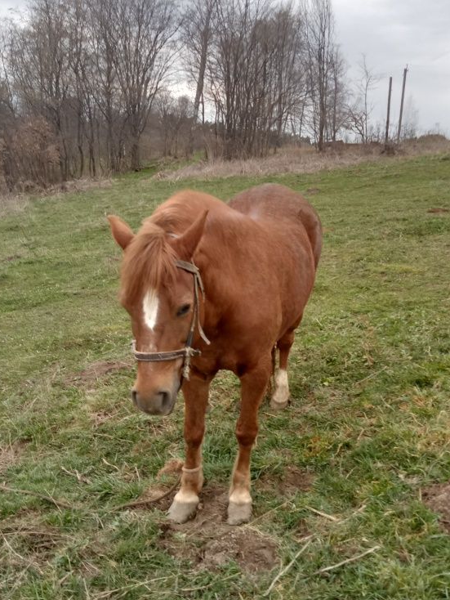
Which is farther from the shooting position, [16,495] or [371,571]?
[16,495]

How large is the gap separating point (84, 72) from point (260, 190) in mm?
35292

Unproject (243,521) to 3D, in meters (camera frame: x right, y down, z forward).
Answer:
(0.11, 1.36, 2.95)

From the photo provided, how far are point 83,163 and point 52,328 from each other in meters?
31.7

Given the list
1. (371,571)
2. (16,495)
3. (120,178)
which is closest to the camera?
(371,571)

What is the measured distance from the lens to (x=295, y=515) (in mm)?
2895

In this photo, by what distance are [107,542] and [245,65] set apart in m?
33.7

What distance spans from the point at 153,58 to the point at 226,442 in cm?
3916

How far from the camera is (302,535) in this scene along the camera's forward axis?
2.72 metres

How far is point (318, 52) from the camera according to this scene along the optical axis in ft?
112

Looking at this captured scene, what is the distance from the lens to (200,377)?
3.04 m

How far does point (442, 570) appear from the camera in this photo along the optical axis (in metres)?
2.24

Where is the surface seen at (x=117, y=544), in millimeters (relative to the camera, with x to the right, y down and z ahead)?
(-623, 1414, 2804)

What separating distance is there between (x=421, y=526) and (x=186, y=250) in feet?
6.38

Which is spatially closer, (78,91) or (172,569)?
(172,569)

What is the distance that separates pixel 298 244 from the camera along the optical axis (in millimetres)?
4294

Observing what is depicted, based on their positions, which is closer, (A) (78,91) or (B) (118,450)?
(B) (118,450)

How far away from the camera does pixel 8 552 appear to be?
282 centimetres

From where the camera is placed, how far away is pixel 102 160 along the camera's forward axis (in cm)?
3835

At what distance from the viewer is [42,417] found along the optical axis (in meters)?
4.77

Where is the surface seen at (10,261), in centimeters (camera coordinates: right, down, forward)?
(-510, -89, 1241)

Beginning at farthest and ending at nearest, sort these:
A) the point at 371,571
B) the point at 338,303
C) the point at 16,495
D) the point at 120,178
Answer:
the point at 120,178 → the point at 338,303 → the point at 16,495 → the point at 371,571

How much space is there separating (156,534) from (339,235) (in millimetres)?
8906
